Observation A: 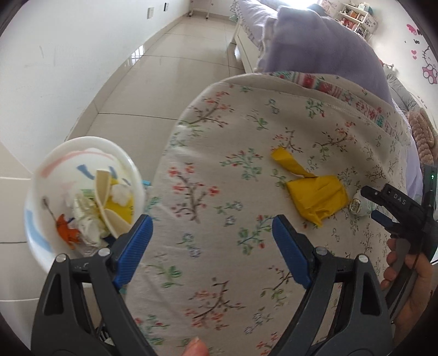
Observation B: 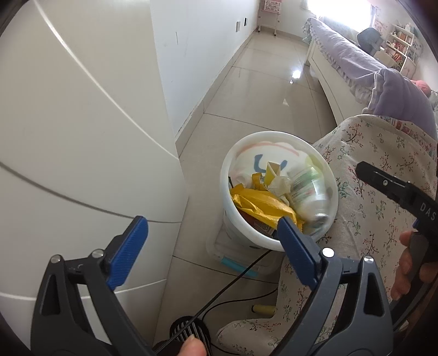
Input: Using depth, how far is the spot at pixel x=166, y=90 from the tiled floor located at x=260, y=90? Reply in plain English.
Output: 67.3 cm or so.
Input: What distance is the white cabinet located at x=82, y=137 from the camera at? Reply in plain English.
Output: 9.5 cm, roughly.
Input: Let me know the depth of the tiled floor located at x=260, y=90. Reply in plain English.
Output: Maybe 87.4 cm.
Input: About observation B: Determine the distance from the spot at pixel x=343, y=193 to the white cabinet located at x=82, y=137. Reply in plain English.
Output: Roughly 32.1 cm.
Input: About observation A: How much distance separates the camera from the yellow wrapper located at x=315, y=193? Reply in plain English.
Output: Close to 18.2 cm.
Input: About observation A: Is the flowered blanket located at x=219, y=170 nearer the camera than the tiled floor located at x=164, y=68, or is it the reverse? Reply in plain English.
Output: That's the flowered blanket.
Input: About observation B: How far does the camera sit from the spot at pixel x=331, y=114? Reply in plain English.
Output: That's 81.8 cm.
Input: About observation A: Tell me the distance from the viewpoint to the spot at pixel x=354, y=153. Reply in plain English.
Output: About 19.4 cm.
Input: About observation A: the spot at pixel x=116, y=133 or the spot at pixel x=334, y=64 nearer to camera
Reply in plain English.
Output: I'd say the spot at pixel x=334, y=64.
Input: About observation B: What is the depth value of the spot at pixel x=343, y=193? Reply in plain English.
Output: The camera is 20.1 cm from the spot at pixel x=343, y=193.
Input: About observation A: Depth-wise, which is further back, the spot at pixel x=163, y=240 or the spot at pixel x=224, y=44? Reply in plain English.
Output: The spot at pixel x=224, y=44 is further.
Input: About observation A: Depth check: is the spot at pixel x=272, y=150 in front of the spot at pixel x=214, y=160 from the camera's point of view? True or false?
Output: False.
